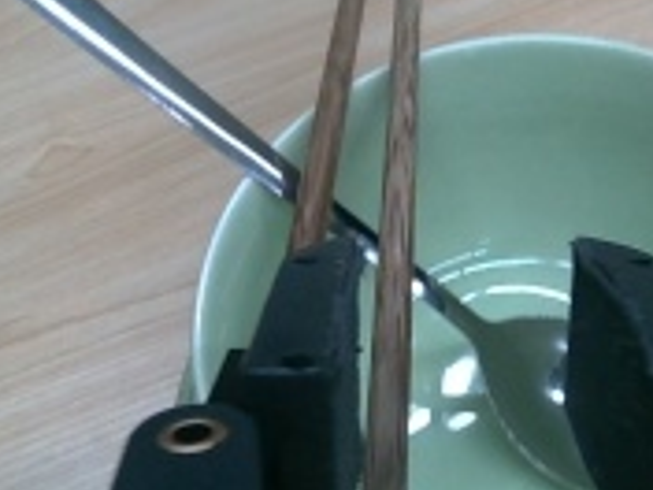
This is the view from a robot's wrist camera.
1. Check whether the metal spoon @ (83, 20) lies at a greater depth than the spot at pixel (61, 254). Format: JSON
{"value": false}
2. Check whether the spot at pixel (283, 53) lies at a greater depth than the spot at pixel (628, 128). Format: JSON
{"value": true}
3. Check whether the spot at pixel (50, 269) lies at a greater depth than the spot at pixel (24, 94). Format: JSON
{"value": false}
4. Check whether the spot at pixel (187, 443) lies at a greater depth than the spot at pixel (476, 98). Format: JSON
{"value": false}
